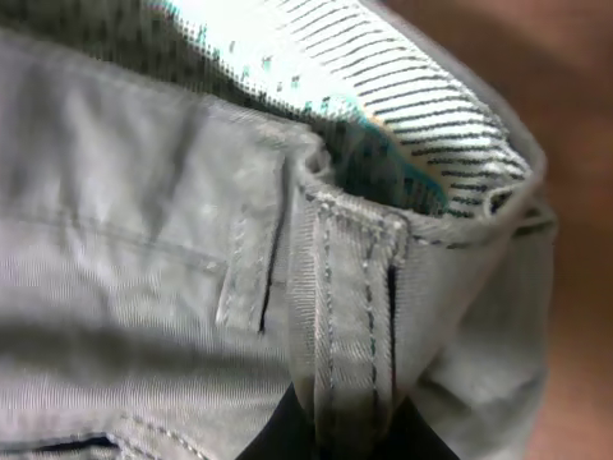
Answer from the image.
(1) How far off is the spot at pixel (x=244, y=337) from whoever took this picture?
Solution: ~17.6 centimetres.
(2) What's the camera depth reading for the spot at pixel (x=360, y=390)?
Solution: ~7.2 centimetres.
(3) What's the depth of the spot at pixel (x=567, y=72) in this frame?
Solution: ~15.8 centimetres.
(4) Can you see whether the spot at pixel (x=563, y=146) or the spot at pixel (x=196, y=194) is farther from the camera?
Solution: The spot at pixel (x=196, y=194).
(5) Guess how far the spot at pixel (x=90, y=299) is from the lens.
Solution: ~18.8 centimetres.
